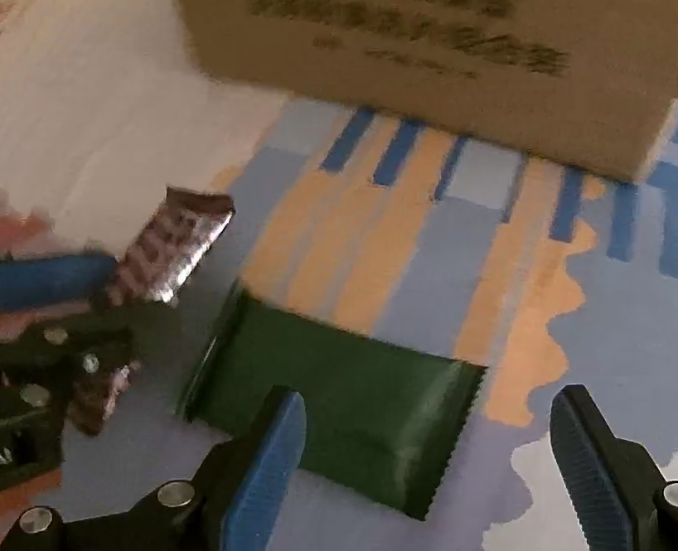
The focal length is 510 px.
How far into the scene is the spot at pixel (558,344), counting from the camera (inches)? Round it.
6
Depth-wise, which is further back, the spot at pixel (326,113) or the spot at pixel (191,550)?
spot at pixel (326,113)
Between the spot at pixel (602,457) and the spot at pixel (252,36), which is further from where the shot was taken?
spot at pixel (252,36)
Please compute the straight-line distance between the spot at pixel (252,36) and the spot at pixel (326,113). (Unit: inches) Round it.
2
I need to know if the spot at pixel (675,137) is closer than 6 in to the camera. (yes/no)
No.
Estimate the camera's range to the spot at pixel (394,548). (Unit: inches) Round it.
5
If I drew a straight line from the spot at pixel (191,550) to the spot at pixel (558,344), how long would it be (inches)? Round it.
5
